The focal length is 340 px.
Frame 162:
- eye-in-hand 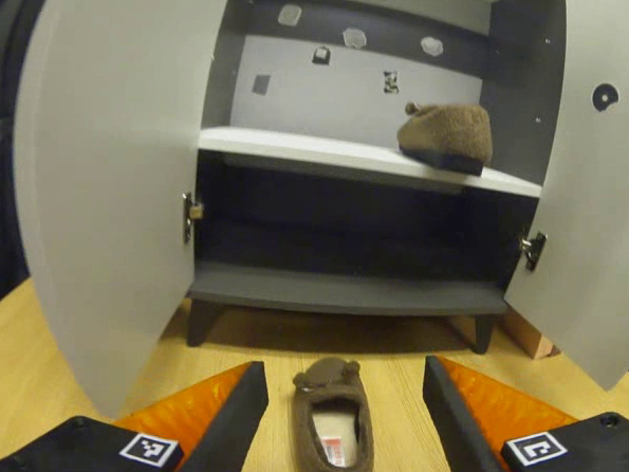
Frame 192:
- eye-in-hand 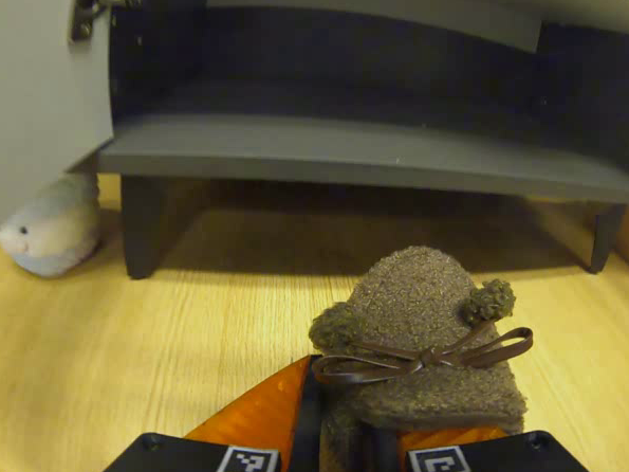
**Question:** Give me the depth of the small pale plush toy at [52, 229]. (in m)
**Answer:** 0.216

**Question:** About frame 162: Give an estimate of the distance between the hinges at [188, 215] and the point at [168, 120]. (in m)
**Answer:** 0.143

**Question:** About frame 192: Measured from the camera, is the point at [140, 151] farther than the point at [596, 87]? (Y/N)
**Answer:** N

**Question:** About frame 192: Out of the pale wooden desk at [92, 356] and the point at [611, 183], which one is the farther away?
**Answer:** point at [611, 183]

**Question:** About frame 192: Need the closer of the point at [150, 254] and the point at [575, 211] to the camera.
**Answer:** point at [150, 254]

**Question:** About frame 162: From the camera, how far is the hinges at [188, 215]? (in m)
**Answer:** 0.375

